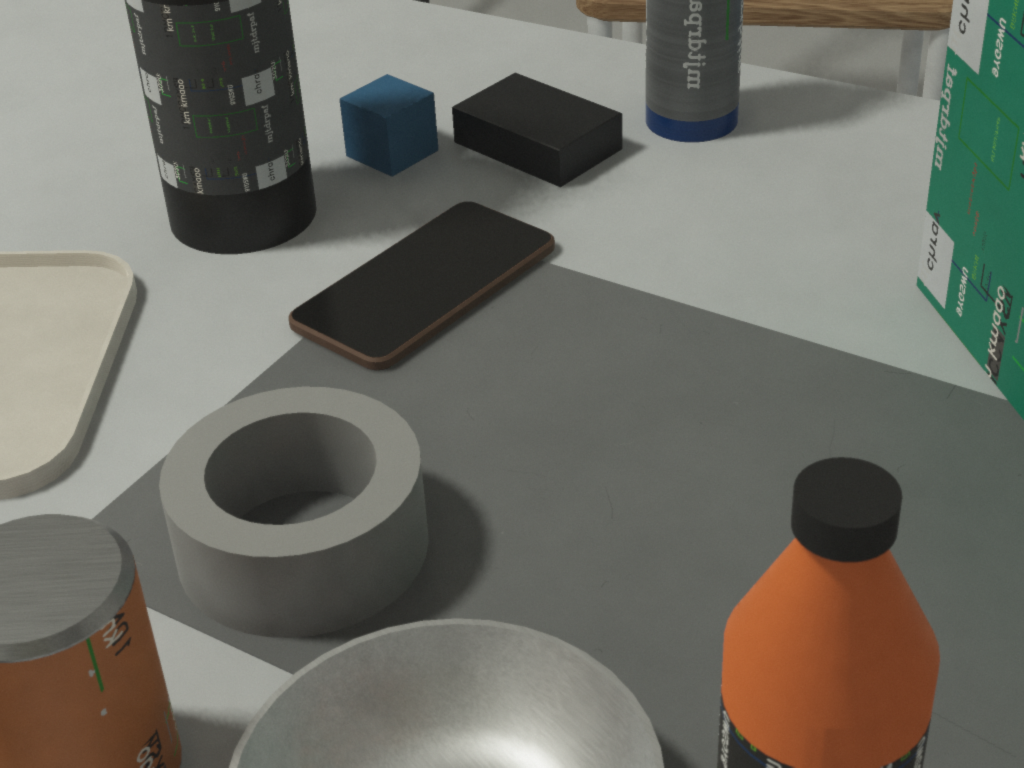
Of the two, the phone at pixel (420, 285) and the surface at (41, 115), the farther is the surface at (41, 115).
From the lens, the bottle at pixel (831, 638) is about 46.6 cm away.
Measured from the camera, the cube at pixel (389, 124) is 99.2 cm away.
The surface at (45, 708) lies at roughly 57.4 cm from the camera.
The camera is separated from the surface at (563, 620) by 70.7 cm.
